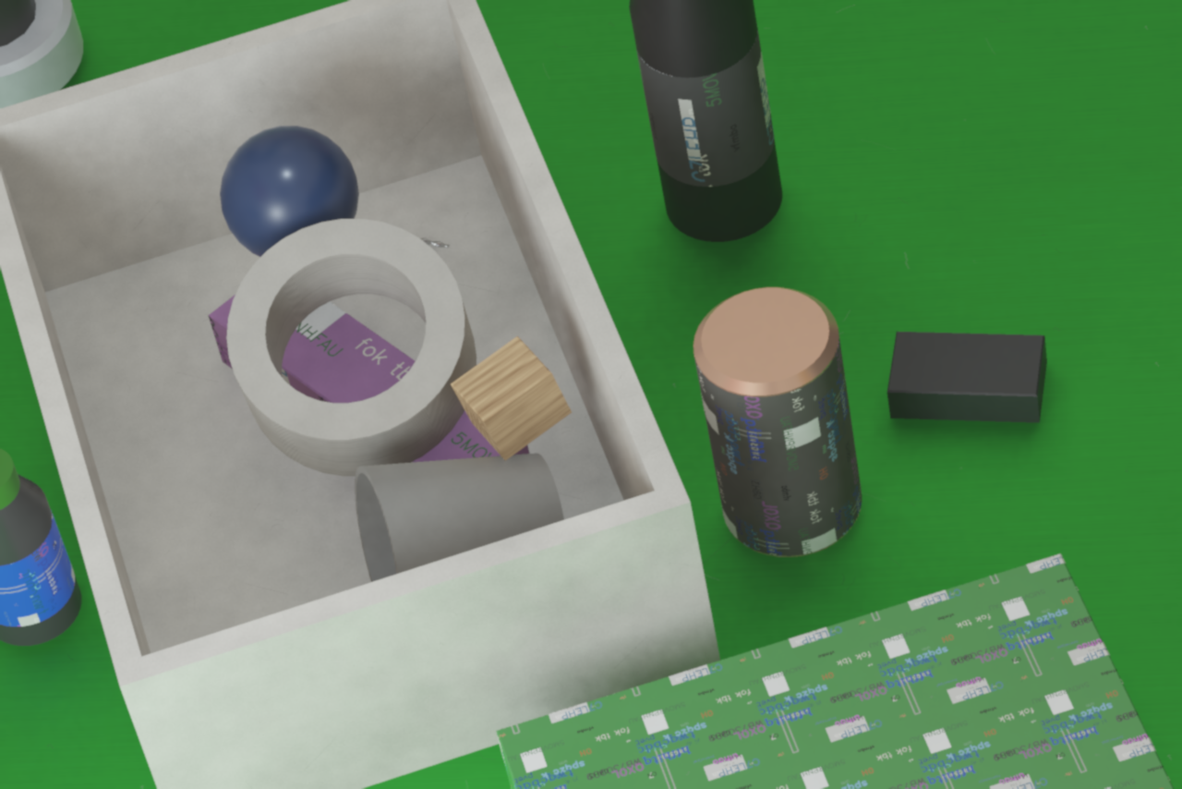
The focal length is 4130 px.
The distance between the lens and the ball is 2.0 metres.
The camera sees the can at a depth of 1.9 metres.
